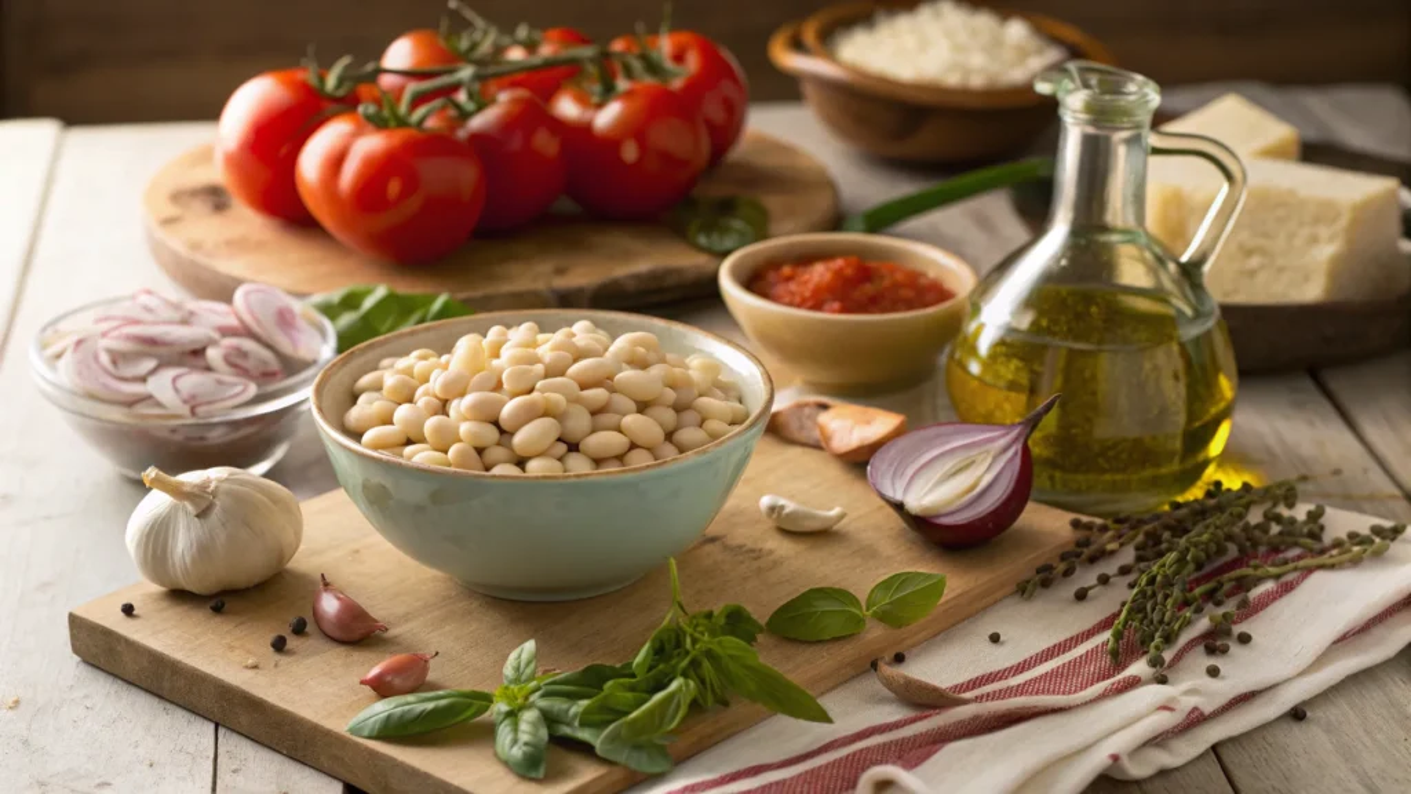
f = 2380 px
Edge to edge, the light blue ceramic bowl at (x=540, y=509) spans one hundred twenty-four millimetres.
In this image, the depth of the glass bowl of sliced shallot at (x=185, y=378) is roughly eight hundred forty-eight millimetres.
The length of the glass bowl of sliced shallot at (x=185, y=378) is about one hundred eight millimetres.
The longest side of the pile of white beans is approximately one hundred twenty-eight millimetres.
